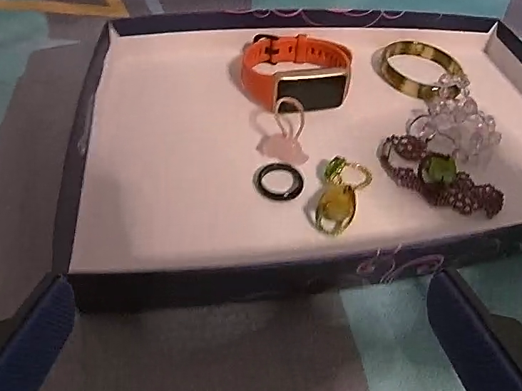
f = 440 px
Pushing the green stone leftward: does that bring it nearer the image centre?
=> yes
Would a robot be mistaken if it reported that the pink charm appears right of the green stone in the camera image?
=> yes
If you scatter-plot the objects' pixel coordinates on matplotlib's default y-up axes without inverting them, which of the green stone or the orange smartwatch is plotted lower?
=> the orange smartwatch
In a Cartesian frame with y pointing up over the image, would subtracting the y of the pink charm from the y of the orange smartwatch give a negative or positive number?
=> positive
